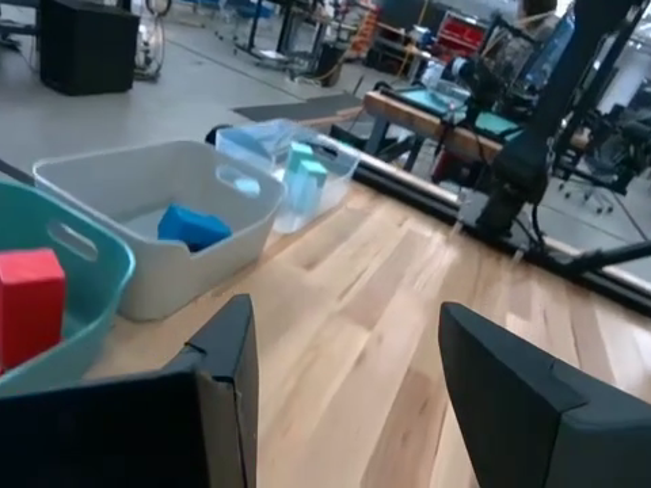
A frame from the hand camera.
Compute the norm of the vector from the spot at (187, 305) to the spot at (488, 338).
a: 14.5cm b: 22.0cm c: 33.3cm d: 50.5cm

c

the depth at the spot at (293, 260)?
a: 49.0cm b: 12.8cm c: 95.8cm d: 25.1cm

a

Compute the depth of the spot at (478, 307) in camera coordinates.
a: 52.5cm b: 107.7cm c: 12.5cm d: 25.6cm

a

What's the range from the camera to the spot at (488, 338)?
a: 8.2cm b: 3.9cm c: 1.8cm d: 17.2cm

a

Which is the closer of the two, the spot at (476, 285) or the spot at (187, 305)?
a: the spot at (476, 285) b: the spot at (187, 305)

b

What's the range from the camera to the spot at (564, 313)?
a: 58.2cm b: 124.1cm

a

